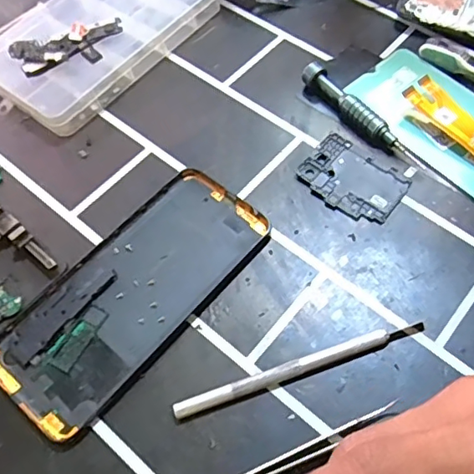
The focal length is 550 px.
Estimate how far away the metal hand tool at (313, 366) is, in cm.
28.9
